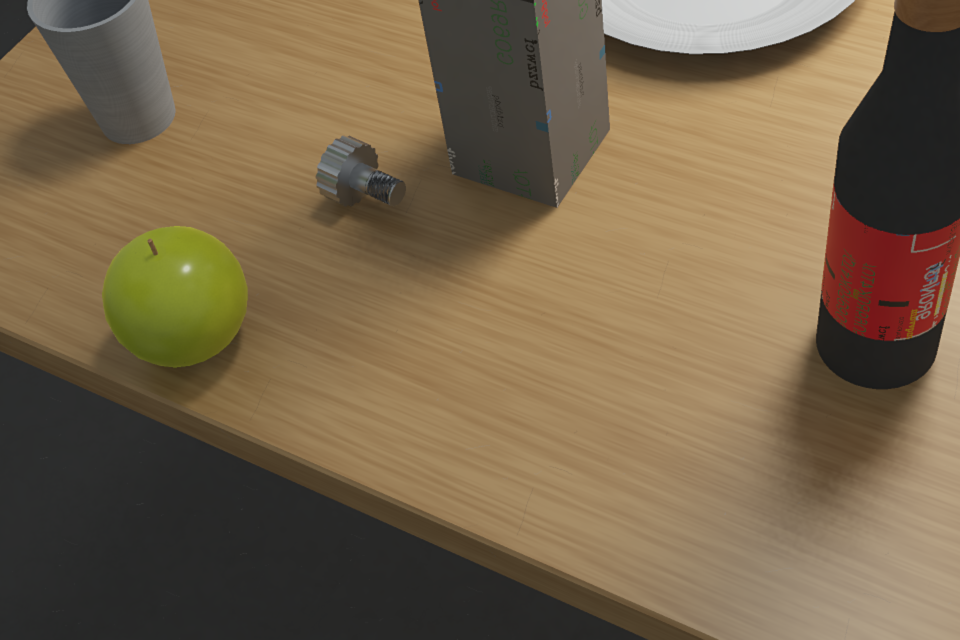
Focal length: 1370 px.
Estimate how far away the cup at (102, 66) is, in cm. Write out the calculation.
Real span ≈ 5.6 cm
Edges: (67, 75), (160, 52)
Span in pixels = √((160 - 67)² + (75 - 52)²) = 96 px
Distance from the camera = focal length · real span / span in pixels = 1370 · 5.6 / 96 = 79.9 cm
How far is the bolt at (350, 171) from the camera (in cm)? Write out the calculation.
Real span ≈ 5.1 cm
Edges: (321, 159), (403, 195)
Span in pixels = √((403 - 321)² + (195 - 159)²) = 90 px
Distance from the camera = focal length · real span / span in pixels = 1370 · 5.1 / 90 = 77.6 cm
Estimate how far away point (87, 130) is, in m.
0.87
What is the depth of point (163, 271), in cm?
69.3
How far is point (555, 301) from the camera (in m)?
0.74
